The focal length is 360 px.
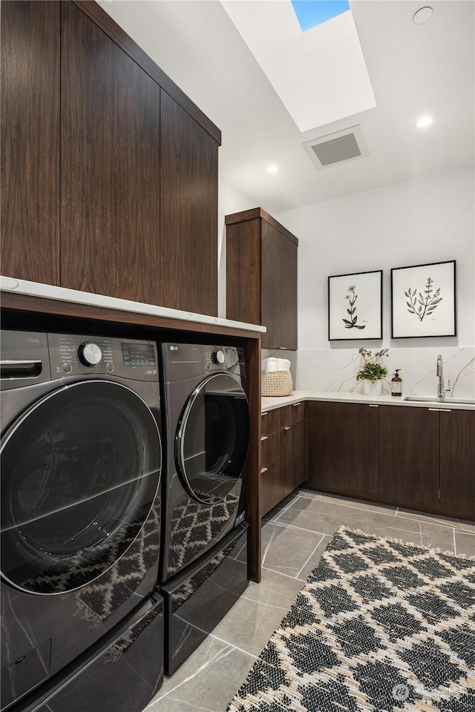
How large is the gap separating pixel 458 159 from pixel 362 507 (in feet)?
9.66

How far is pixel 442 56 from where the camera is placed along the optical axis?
1966 millimetres

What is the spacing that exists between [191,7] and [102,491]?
2107 millimetres

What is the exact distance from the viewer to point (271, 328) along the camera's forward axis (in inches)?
127

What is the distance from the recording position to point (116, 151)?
145 cm

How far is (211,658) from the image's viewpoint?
1327mm

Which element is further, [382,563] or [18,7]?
[382,563]

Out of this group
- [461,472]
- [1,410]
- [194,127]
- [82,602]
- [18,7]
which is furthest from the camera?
[461,472]

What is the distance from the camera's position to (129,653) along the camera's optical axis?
106cm

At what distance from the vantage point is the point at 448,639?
1.42 metres

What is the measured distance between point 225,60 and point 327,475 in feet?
9.70

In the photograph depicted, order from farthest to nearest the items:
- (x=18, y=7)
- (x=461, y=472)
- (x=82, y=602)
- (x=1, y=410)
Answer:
(x=461, y=472) → (x=18, y=7) → (x=82, y=602) → (x=1, y=410)

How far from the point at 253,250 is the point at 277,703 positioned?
2820 millimetres

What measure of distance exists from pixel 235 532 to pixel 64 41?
204cm

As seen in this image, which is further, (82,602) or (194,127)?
(194,127)

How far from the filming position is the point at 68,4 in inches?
49.8

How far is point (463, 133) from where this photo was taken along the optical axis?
2.63 m

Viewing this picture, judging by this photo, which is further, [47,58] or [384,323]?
[384,323]

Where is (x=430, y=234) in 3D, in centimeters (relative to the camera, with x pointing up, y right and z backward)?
(109, 174, -321)

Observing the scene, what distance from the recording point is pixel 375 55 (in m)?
1.95

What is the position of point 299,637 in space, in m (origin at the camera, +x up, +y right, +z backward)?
(-1.13, 0.25, -1.42)

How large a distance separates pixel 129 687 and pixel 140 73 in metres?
2.31

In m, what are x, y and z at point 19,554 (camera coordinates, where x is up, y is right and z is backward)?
(-0.43, -0.48, -0.78)
